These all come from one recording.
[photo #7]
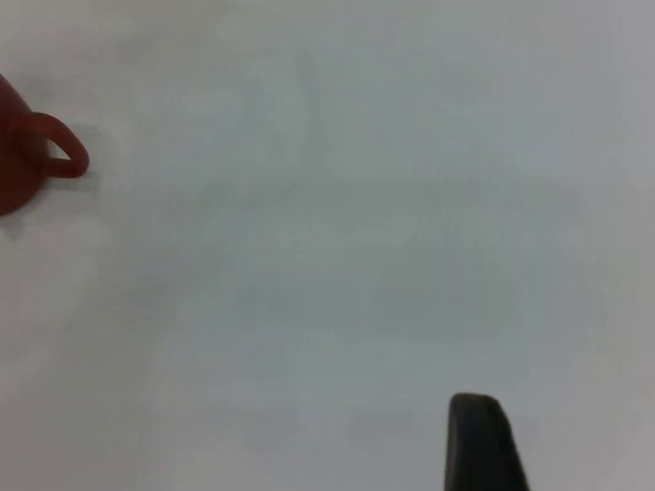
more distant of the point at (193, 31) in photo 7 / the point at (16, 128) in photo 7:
point at (193, 31) in photo 7
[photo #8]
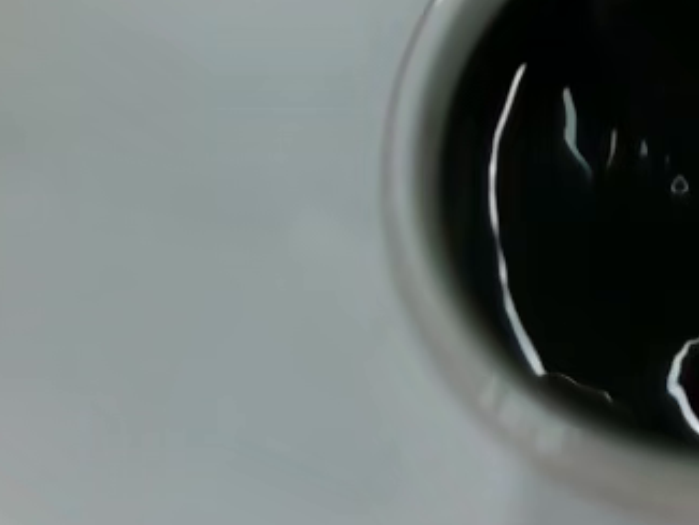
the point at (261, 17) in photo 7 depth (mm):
629
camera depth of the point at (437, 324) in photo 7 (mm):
499
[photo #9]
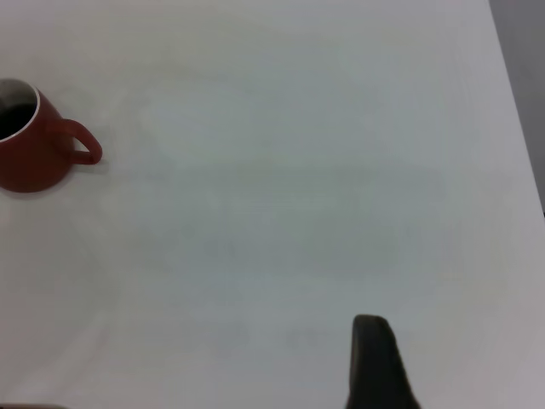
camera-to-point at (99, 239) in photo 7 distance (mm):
531
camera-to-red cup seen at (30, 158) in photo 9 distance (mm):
489
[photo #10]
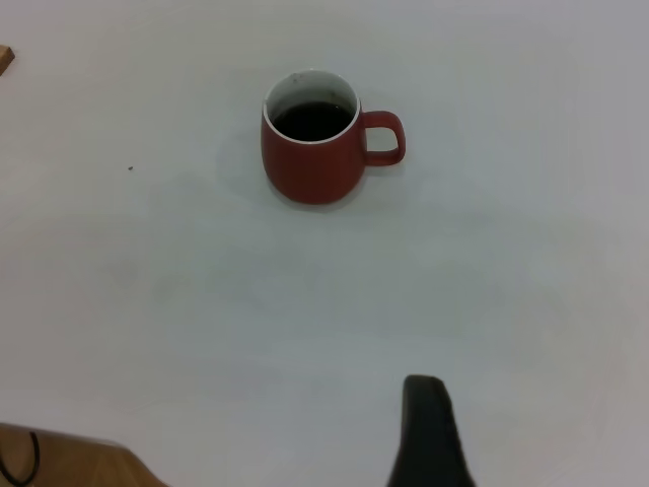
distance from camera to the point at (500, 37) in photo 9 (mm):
745
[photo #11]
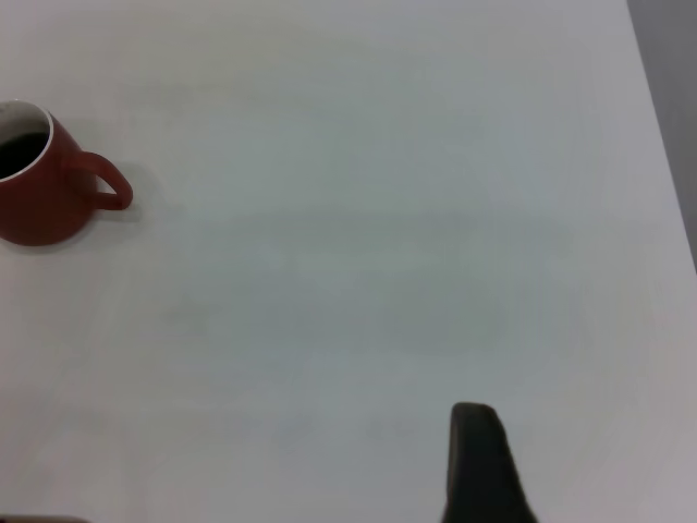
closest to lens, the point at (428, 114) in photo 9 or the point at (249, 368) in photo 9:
point at (249, 368) in photo 9
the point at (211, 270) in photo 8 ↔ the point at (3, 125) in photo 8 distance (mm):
52
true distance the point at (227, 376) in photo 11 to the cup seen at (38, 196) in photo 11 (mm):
189
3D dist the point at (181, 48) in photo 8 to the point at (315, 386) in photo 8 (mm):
70
